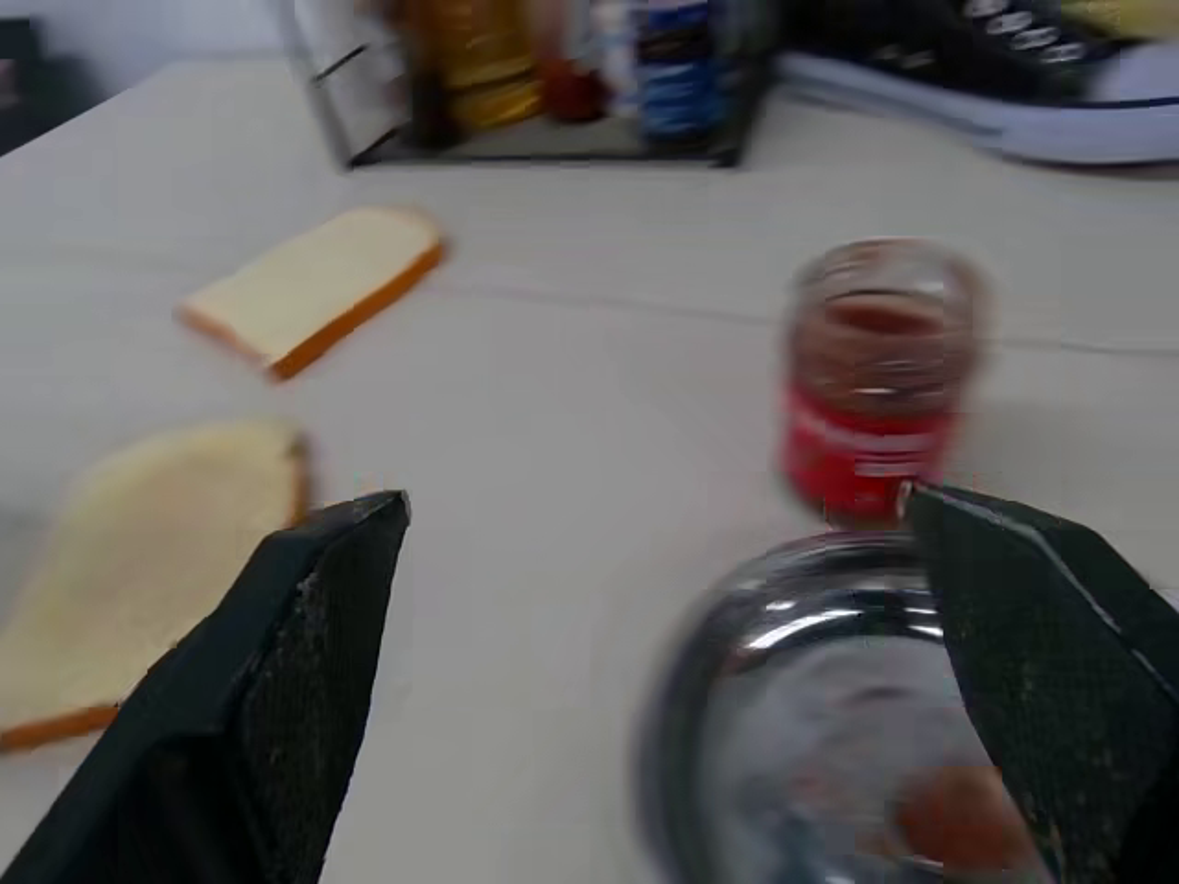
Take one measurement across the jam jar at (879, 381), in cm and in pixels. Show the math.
Actual size: about 5.3 cm
Edge pixels: (785, 372), (961, 389)
Size in the image = sqrt((961 - 785)^2 + (389 - 372)^2) = 177 px
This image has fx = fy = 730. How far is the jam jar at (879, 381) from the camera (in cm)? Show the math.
Depth = focal length * actual size / size in the image = 730 * 5.3 / 177 = 21.9 cm
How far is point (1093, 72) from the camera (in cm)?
36.9
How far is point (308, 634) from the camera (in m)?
0.068
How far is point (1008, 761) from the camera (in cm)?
7.7
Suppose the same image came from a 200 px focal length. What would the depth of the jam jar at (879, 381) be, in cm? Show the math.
Depth = focal length * actual size / size in the image = 200 * 5.3 / 177 = 6.0 cm
